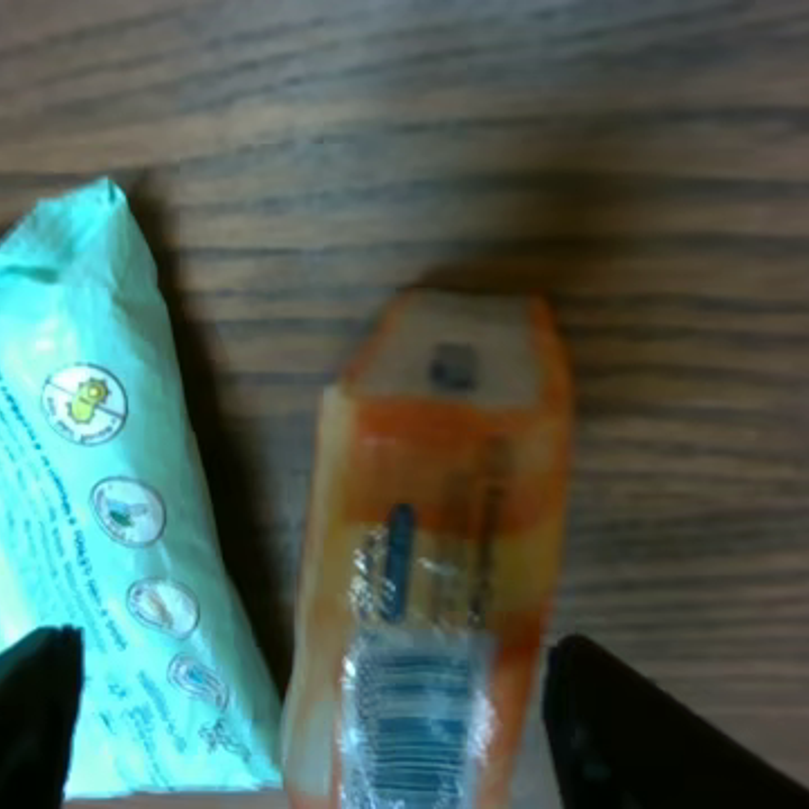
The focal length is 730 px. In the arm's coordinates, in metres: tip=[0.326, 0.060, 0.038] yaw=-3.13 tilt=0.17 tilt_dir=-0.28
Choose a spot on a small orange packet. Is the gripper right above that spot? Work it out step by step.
Small orange packet: pixel (430, 562)
Spot straight below the gripper: (316, 669)
Offset right in the image ≈ 0.014 m
Offset up in the image ≈ 0.023 m
Image right, in the arm's axes = (cos(yaw), sin(yaw)) = (cos(-3.13), sin(-3.13)) = (-1.000, -0.012)
Image up, in the arm's axes = (-sin(yaw), cos(yaw)) = (0.012, -1.000)
Move = offset right · image right + offset up · image up = 0.014 · (-1.000, -0.012) + 0.023 · (0.012, -1.000) = (-0.014, -0.023) m
Goal = tip + move = (0.326, 0.060) + (-0.014, -0.023) = (0.312, 0.037) m
Length of the move = √((-0.014)² + (-0.023)²) = 0.027 m
Lined up (within 0.02 m)? 0.027 ≥ 0.02, so no
